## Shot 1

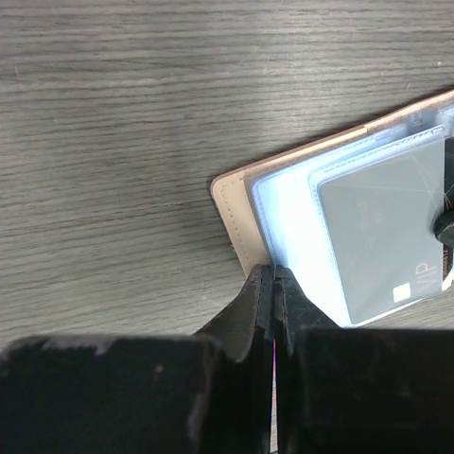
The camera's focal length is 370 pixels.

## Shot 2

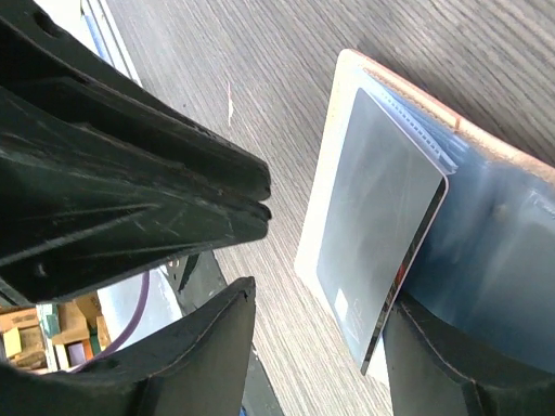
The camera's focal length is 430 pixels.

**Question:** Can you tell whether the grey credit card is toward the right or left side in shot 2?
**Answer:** right

